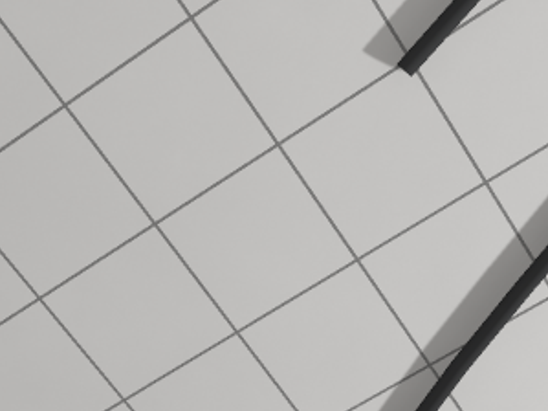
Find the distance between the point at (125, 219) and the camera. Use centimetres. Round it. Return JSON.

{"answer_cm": 19}

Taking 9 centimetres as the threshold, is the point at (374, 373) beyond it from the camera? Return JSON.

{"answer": true}

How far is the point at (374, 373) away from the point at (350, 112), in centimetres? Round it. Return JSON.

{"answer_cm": 6}

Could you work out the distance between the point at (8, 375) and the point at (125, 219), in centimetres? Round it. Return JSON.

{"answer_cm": 5}

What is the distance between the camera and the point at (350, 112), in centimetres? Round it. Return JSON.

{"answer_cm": 18}

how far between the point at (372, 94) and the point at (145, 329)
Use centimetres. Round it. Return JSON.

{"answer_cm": 7}

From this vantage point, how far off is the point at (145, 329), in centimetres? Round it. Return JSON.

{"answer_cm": 20}

